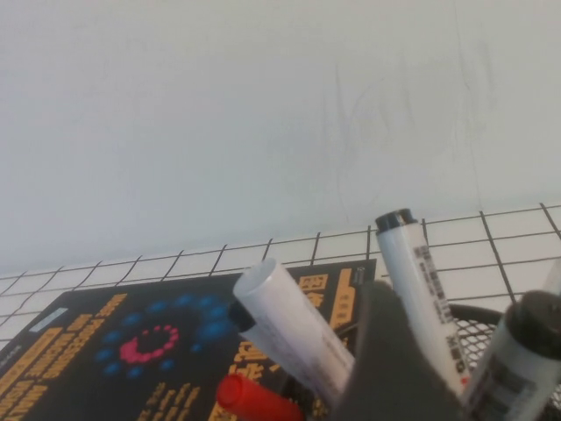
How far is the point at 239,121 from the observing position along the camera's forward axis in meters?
0.467

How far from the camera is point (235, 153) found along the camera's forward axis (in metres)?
0.480

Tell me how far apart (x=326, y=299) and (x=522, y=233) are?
19.6 cm

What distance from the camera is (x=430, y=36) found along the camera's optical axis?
40.9cm

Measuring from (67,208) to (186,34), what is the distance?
220 millimetres

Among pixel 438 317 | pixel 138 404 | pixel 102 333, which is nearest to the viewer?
pixel 438 317

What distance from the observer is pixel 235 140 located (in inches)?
18.72

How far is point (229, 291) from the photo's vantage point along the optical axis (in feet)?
1.226

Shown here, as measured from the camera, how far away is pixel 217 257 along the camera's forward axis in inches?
19.62

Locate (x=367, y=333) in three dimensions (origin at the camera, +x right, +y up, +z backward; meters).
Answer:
(0.016, -0.020, -0.089)

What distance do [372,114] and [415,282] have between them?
29.3 centimetres

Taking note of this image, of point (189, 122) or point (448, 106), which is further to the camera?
point (189, 122)

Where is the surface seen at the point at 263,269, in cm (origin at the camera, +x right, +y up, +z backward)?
(-0.3, -1.5, -15.1)

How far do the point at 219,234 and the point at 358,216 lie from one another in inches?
5.39

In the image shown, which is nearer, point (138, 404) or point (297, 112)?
point (138, 404)

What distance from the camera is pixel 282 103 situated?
453 millimetres

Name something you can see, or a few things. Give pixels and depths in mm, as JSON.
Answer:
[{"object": "black-capped white marker", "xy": [420, 290], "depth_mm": 173}, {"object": "red cap", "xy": [255, 403], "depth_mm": 129}]

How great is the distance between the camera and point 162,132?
1.592 feet
